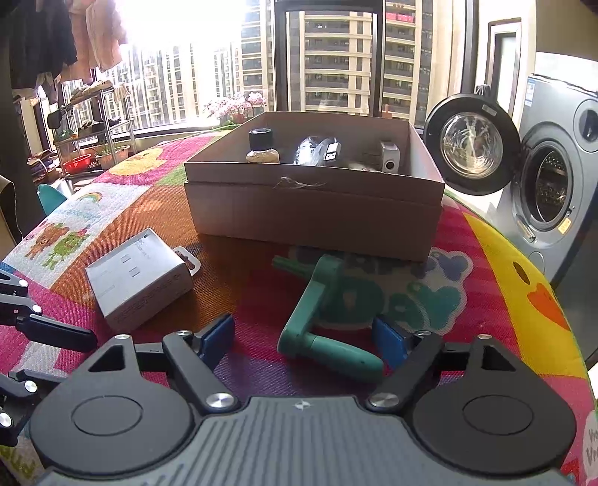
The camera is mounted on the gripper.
What's the length of the vector from the metal rack at [107, 129] to the green handle at [342, 356]? Tell me briefly.
~2.494 meters
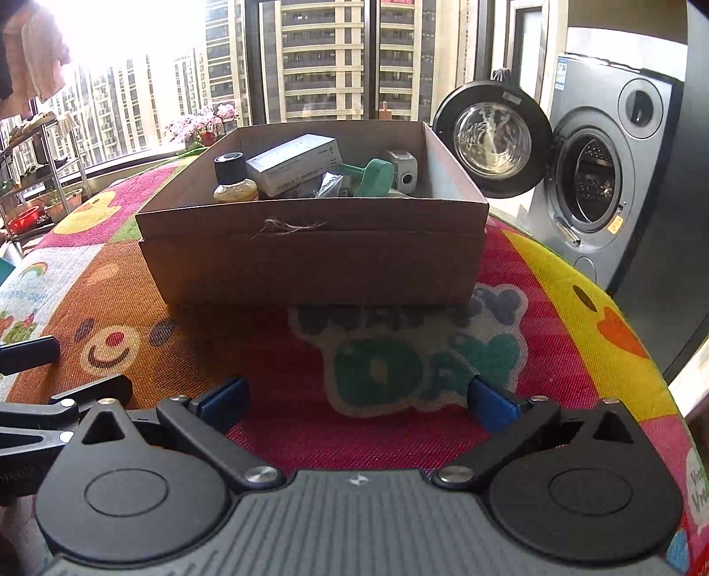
What's the length of the vector from the black cap at [234, 180] to the white carton at [295, 166]? Tell me briefly.
~0.072 meters
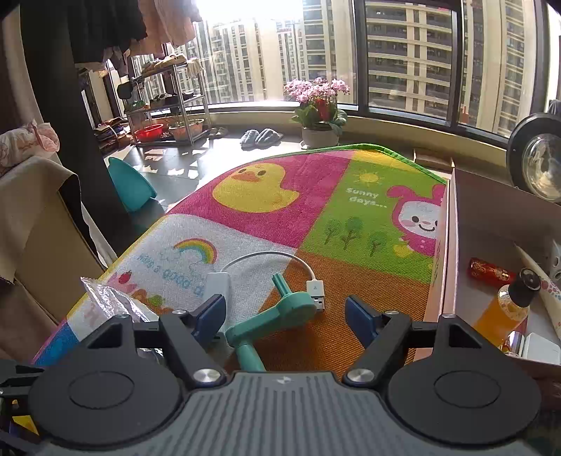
What's the length of the vector from the spot at pixel [322, 324] to the red tube at [491, 272]? Tell me briefly.
~0.168 meters
